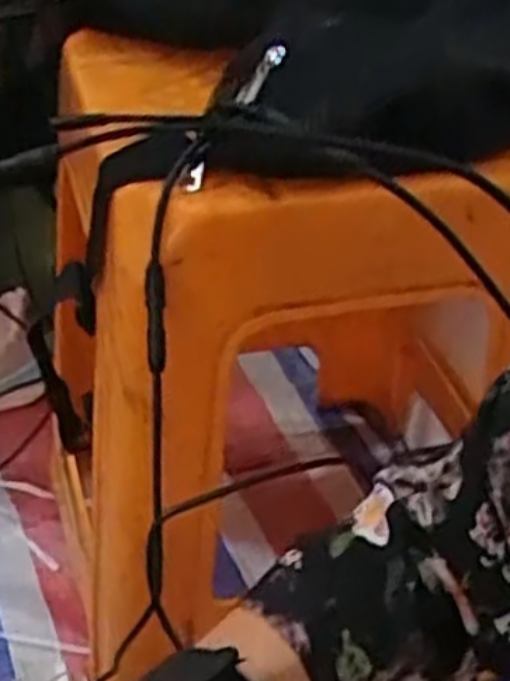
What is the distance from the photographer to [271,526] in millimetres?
931

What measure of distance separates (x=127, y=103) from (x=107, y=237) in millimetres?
99

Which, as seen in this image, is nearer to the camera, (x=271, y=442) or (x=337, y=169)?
(x=337, y=169)

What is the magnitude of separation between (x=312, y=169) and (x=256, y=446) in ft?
1.831

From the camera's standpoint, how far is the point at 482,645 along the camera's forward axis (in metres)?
0.381

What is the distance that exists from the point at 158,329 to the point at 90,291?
0.077m

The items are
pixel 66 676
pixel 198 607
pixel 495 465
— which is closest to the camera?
pixel 495 465

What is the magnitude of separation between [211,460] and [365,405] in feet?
1.492

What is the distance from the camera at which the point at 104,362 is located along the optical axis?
1.960ft

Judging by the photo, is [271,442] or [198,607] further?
[271,442]

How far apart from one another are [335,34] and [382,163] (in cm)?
8.3

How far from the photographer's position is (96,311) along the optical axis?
60.5cm

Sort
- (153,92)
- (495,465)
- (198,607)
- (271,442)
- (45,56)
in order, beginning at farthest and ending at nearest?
(271,442), (45,56), (198,607), (153,92), (495,465)

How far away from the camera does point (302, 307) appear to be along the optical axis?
56.2 centimetres

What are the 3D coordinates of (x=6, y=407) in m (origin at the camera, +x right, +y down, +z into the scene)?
(-0.267, 0.072, 1.034)

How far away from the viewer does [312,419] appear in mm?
1047

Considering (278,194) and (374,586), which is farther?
(278,194)

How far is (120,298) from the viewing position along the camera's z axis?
0.551 metres

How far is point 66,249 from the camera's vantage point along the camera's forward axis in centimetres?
86.2

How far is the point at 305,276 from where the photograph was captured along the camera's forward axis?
54.3 cm

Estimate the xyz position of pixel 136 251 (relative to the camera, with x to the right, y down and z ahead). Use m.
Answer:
(-0.065, -0.049, 0.535)

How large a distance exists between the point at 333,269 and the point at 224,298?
6.3 cm

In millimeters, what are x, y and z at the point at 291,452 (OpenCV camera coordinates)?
(39, 121, 1035)
